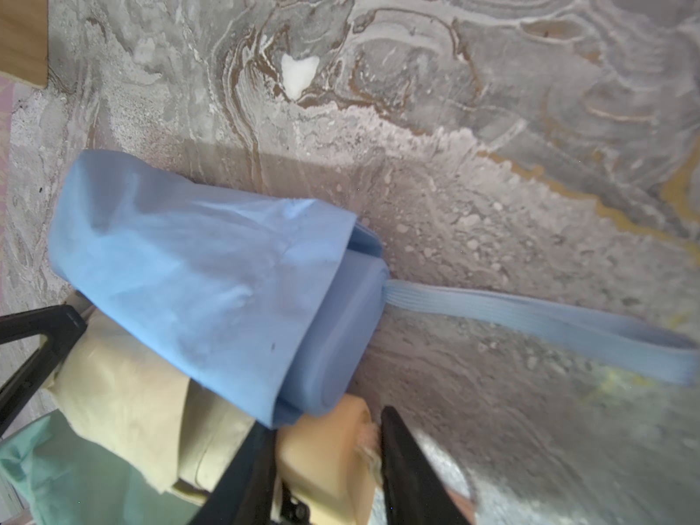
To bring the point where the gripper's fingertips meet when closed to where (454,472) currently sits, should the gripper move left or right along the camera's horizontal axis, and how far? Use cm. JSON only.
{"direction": "right", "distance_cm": 4.4}

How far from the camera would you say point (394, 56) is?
0.111 metres

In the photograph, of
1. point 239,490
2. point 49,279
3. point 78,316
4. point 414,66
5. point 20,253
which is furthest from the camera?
point 20,253

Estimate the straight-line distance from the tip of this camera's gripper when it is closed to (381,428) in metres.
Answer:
0.018

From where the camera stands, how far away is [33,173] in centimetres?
26.2

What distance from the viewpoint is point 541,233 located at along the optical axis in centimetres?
9.5

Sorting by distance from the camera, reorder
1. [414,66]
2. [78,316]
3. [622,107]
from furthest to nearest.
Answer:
[78,316]
[414,66]
[622,107]

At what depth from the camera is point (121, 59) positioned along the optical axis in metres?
0.190

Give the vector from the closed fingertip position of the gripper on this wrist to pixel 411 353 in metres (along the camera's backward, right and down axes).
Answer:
(-0.017, 0.030, -0.018)

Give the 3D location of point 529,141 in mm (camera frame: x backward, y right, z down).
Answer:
(-95, 55, -35)

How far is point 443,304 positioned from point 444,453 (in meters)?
0.052

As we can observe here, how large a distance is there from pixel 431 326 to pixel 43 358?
0.569 ft

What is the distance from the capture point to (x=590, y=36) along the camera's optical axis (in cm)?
8.8

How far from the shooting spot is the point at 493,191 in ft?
0.327

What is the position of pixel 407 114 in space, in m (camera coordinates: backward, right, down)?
(-0.110, 0.021, -0.051)

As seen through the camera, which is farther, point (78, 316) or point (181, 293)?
point (78, 316)

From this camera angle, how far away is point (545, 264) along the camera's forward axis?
95 mm

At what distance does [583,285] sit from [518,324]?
2.0 centimetres

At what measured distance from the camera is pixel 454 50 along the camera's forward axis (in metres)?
0.103

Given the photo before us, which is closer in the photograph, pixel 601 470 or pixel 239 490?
pixel 239 490

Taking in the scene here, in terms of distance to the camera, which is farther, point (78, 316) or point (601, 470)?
point (78, 316)

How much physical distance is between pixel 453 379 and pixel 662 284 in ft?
0.198

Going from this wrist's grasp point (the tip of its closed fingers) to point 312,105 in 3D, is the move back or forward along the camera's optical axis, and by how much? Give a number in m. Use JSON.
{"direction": "forward", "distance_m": 0.031}

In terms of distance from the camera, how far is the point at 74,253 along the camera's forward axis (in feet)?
0.367

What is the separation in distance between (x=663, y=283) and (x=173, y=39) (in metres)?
0.243

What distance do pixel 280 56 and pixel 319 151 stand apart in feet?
0.161

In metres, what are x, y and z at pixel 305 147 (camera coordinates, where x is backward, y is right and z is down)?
(-0.129, -0.020, -0.048)
